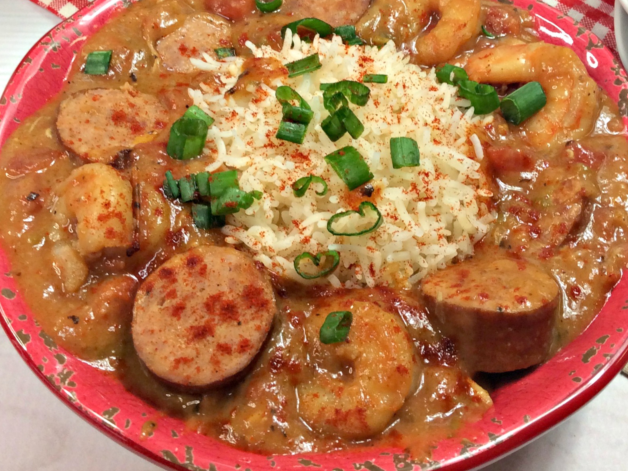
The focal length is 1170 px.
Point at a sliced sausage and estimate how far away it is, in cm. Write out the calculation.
Location: (201, 316)
Edge pixels: (149, 369), (254, 264)
Size in pixels = sqrt((254 - 149)^2 + (369 - 264)^2) = 148 px
True size ≈ 3.8 cm
Distance = focal length * true size / size in pixels = 1170 * 3.8 / 148 = 30.0 cm
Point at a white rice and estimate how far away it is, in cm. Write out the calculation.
Location: (401, 196)
Edge pixels: (194, 100), (491, 216)
Size in pixels = sqrt((491 - 194)^2 + (216 - 100)^2) = 319 px
True size ≈ 9.1 cm
Distance = focal length * true size / size in pixels = 1170 * 9.1 / 319 = 33.4 cm
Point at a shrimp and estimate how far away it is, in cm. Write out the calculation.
Location: (357, 372)
Edge pixels: (337, 435), (379, 306)
Size in pixels = sqrt((379 - 337)^2 + (435 - 306)^2) = 136 px
True size ≈ 3.5 cm
Distance = focal length * true size / size in pixels = 1170 * 3.5 / 136 = 30.1 cm
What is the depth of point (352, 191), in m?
0.33
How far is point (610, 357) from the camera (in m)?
0.29
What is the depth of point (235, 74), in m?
0.36
